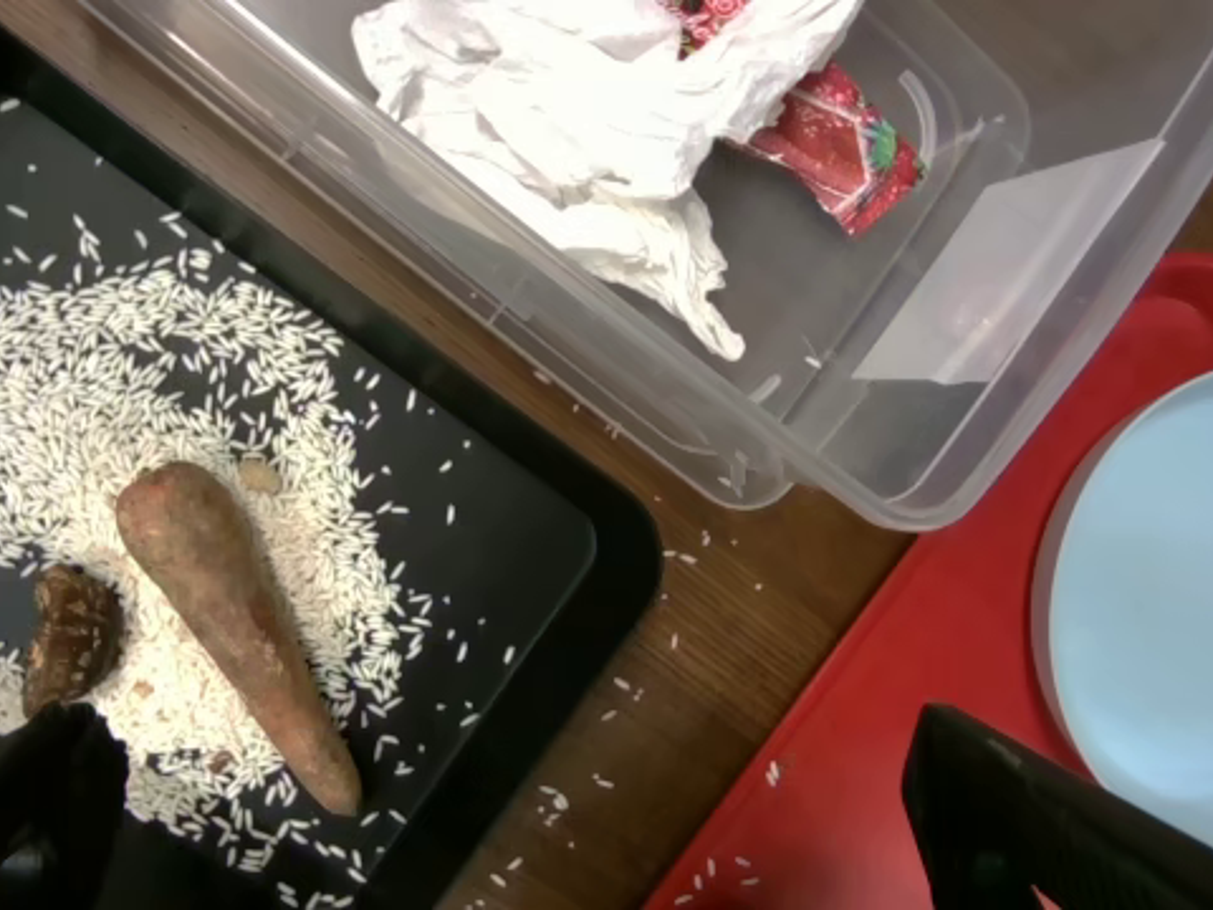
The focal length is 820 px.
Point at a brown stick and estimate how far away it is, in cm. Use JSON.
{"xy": [185, 521], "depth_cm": 23.2}
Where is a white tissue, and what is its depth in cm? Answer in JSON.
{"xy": [544, 89], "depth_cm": 25.2}
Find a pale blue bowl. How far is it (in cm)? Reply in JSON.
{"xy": [1178, 577], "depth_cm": 31.6}
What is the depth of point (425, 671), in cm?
27.6
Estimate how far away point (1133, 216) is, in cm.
20.2
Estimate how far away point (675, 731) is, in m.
0.293
